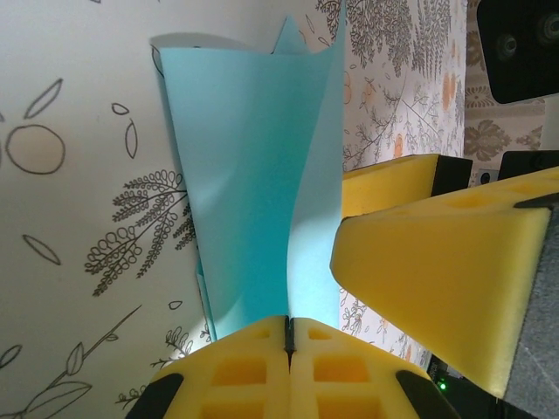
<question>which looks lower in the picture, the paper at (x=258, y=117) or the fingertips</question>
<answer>the fingertips</answer>
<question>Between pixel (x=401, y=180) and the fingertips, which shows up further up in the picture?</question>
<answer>pixel (x=401, y=180)</answer>
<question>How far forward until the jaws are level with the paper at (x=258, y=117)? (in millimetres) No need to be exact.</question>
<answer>33</answer>
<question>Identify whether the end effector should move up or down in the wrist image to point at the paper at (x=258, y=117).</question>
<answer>up</answer>
